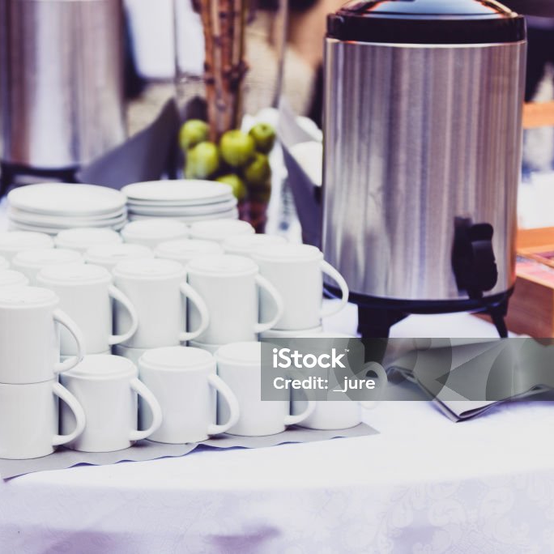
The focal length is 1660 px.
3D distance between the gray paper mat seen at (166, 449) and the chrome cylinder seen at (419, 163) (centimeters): 47
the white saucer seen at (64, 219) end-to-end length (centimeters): 15
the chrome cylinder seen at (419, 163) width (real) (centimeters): 24
